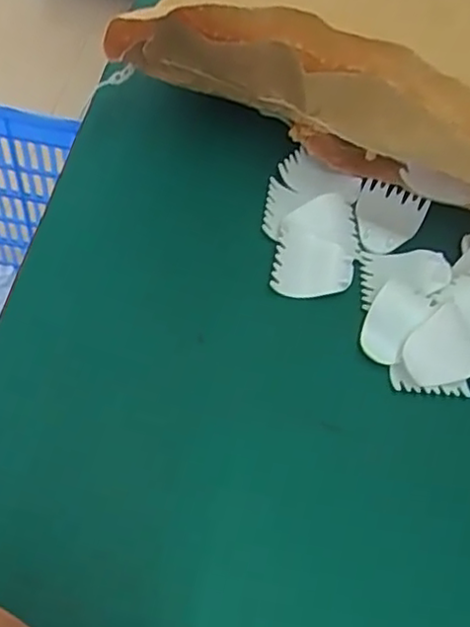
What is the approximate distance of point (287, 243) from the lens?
1.179 feet

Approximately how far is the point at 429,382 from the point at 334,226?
0.10 m

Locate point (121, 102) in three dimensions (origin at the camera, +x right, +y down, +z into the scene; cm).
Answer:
(-6.9, -12.6, 40.2)

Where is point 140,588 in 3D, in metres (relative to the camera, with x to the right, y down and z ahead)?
(-0.056, 0.164, 0.367)

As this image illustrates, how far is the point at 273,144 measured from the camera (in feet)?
1.31

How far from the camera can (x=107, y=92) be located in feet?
1.31

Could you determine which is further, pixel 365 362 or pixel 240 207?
pixel 240 207

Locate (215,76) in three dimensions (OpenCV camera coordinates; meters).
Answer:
(-0.011, -0.132, 0.379)

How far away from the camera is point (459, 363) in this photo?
0.34 metres

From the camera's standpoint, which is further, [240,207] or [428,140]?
[240,207]

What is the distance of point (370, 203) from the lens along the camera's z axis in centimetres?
40.1

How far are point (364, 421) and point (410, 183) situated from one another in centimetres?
14.6

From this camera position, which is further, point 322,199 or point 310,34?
point 322,199

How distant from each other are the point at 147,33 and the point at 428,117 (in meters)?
0.14

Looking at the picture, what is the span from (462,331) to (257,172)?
0.480 ft

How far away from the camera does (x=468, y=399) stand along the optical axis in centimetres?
33.7

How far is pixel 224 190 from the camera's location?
0.39 m

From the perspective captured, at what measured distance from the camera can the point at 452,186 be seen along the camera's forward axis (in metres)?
0.39

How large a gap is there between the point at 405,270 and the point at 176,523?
193 millimetres

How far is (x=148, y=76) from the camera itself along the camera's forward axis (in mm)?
399

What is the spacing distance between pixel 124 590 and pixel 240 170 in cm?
26.0
